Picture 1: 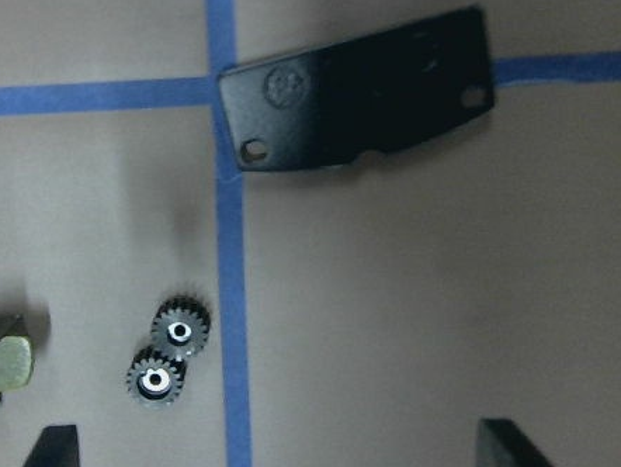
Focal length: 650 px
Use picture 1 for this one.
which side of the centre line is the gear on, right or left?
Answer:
Left
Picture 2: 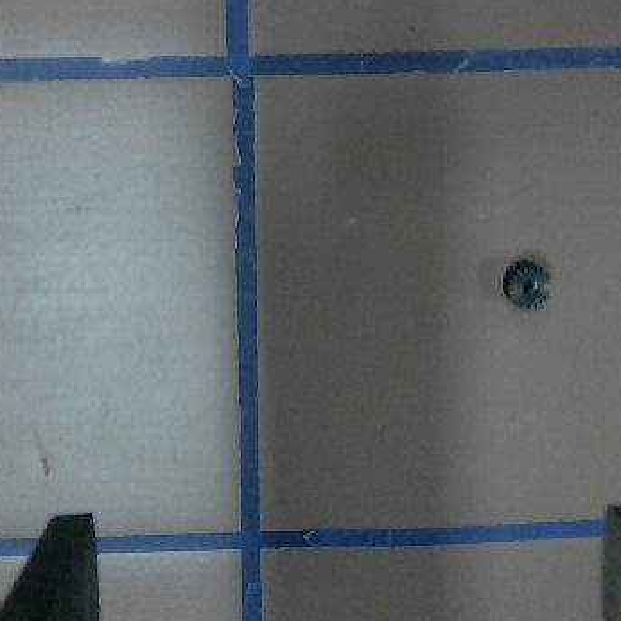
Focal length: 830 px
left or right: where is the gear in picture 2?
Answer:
Right
